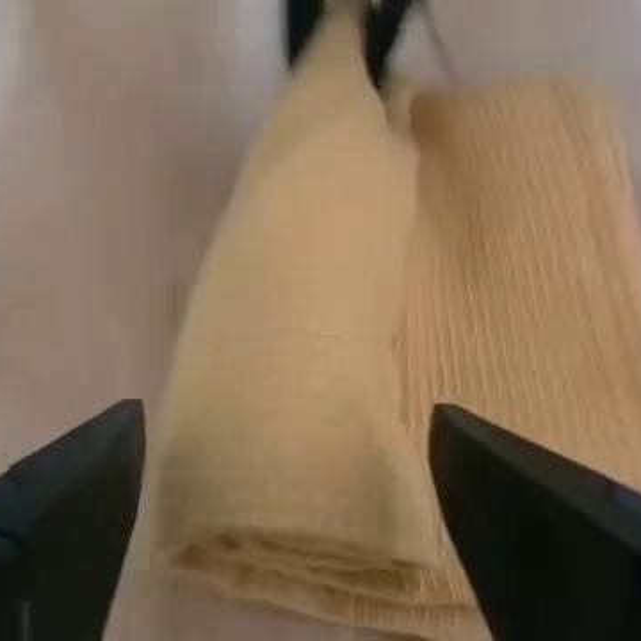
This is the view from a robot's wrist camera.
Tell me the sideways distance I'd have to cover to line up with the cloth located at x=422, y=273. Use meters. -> 0.046 meters right
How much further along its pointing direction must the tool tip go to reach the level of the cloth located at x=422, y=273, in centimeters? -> 7.5 centimeters
